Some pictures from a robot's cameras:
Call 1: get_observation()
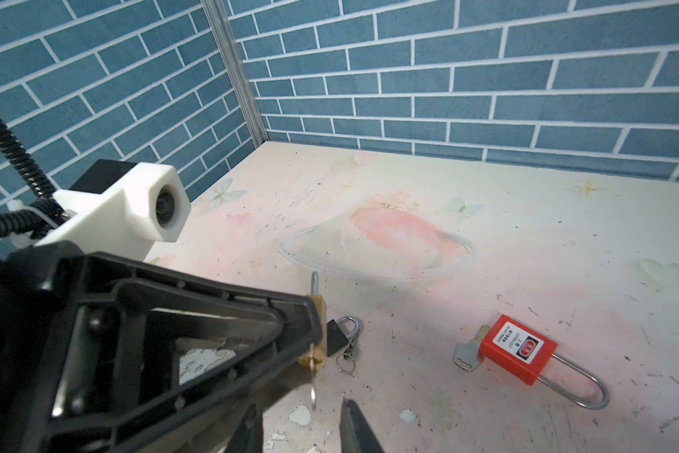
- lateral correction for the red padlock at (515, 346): right
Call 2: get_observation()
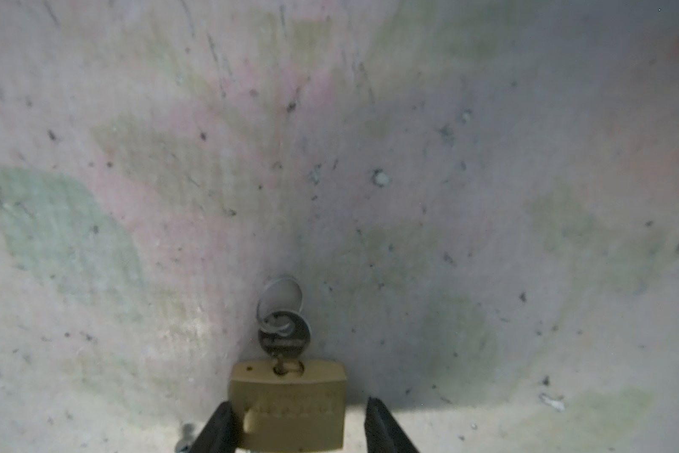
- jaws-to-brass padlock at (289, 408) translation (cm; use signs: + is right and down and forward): [-0.2, -1.1, -0.6]
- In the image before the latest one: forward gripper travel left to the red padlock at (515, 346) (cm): 13.1
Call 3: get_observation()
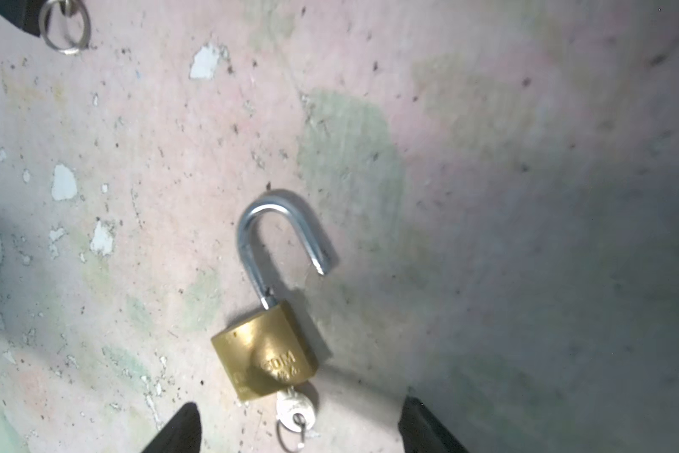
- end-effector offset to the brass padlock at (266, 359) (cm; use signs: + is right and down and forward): [-1.0, -0.7, +1.6]
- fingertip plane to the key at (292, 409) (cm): 1.5
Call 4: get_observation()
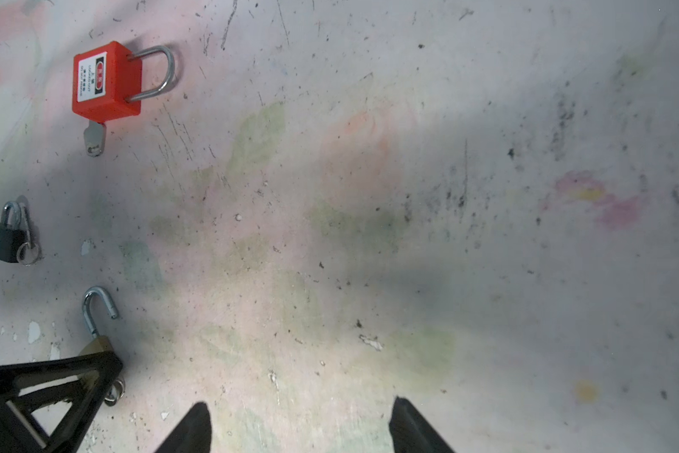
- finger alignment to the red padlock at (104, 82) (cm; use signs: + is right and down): [-12.6, -9.6]
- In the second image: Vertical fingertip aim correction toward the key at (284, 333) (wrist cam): up
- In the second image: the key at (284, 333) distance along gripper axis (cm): 0.6
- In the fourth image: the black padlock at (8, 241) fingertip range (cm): 30.7
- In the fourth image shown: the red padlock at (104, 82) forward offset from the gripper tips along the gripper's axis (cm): 15.8
